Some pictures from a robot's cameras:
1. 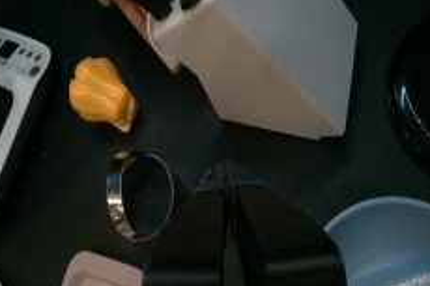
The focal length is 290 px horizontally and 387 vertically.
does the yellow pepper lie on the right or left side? left
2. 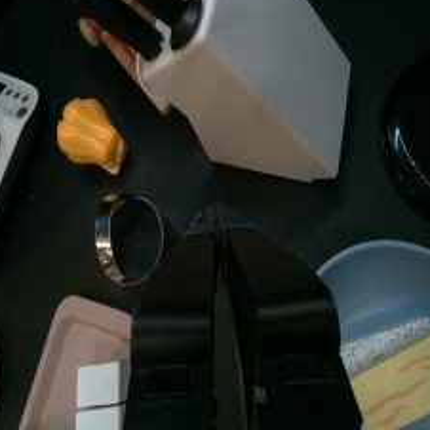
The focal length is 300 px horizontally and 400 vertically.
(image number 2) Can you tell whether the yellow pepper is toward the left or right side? left
